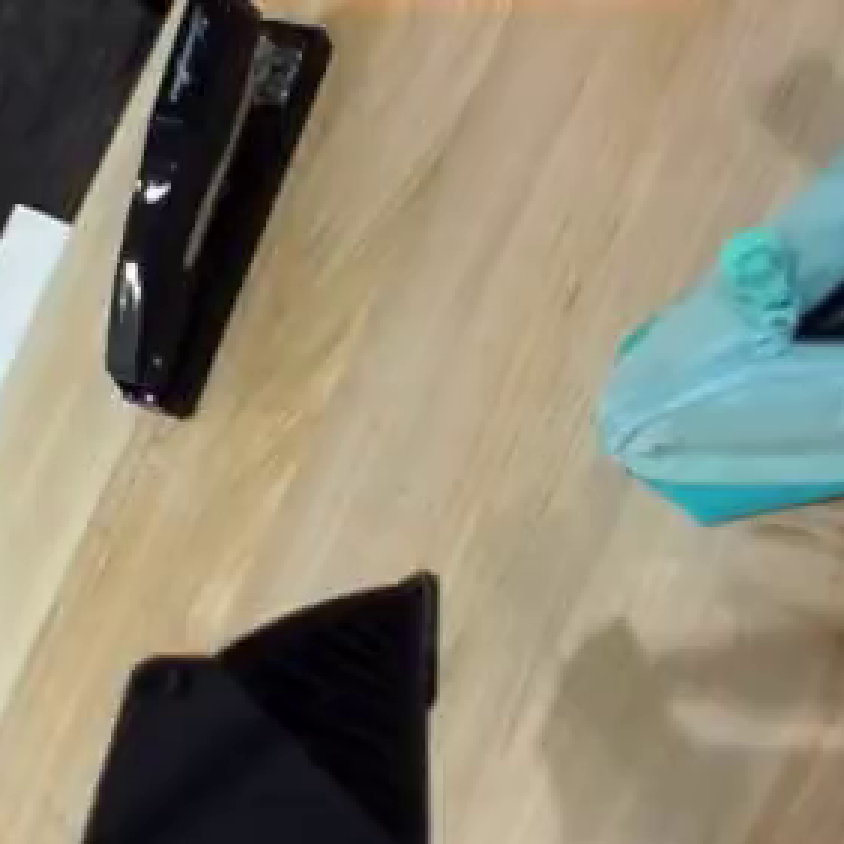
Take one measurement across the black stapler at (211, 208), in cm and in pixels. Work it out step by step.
Real size ≈ 6.1 cm
Endpoints: (136, 183), (263, 226)
Size in the image = √((263 - 136)² + (226 - 183)²) = 134 px
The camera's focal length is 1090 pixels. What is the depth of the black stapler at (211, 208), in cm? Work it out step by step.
Depth = focal length · real size / size in the image = 1090 · 6.1 / 134 = 49.6 cm
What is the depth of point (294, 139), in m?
0.49
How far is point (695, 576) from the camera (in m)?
0.40
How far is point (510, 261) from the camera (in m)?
0.45
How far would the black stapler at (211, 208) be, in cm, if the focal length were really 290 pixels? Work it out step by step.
Depth = focal length · real size / size in the image = 290 · 6.1 / 134 = 13.2 cm
